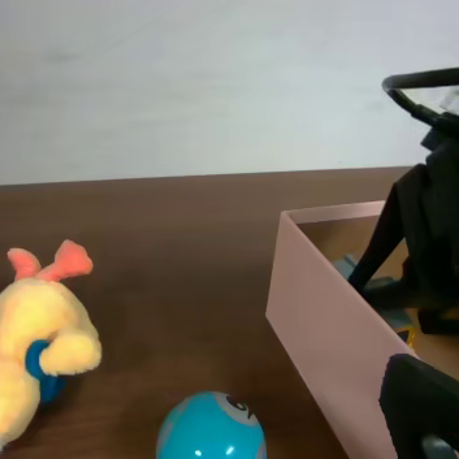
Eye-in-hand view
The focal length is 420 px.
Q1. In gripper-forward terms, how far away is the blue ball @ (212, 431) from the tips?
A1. Approximately 0.072 meters.

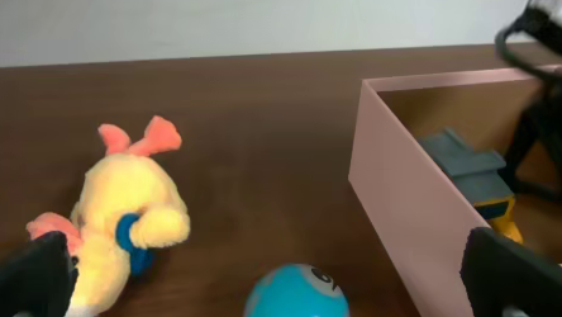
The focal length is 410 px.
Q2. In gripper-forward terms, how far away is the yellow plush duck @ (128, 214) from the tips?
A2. Approximately 0.138 meters.

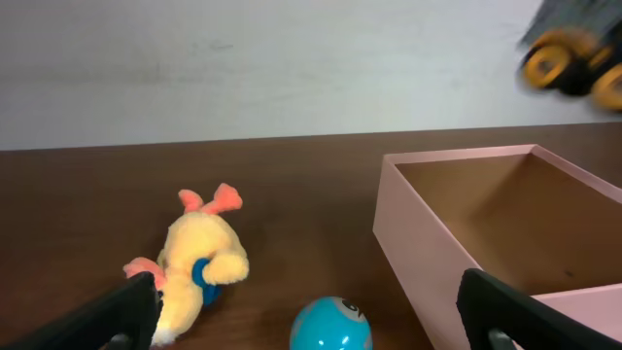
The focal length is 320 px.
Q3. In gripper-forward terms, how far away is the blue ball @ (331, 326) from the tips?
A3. Approximately 0.072 meters.

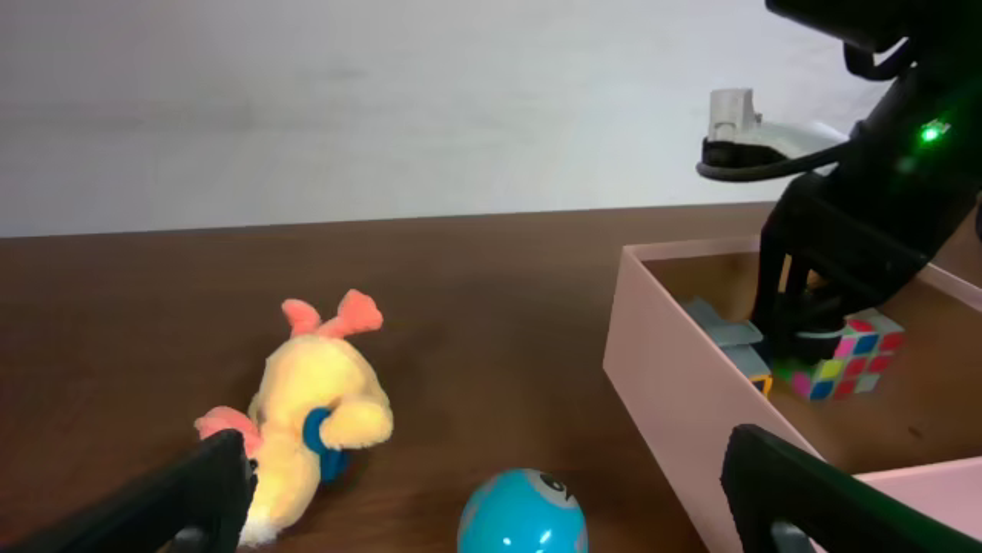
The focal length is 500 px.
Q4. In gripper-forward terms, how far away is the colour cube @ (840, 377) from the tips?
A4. Approximately 0.210 meters.

